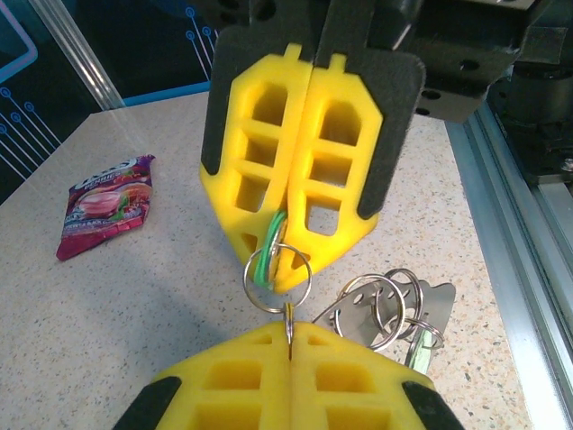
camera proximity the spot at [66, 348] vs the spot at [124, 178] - The spot at [66, 348]
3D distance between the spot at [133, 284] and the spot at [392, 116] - 14.3 in
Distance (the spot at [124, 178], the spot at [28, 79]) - 14.6 in
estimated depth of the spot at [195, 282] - 14.0 in
